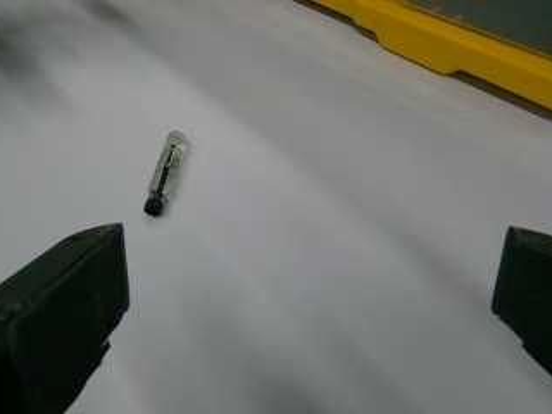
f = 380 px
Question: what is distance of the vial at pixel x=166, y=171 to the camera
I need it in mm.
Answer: 193 mm

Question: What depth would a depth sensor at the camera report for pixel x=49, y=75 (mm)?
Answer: 271 mm

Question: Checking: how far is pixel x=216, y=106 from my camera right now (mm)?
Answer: 233 mm

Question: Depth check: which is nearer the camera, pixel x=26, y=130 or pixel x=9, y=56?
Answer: pixel x=26, y=130

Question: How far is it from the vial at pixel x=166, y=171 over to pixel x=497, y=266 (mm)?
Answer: 158 mm

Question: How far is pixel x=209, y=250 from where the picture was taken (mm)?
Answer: 170 mm

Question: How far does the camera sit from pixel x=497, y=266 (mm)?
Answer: 154 mm

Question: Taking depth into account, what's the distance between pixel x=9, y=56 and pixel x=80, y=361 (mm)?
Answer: 322 mm

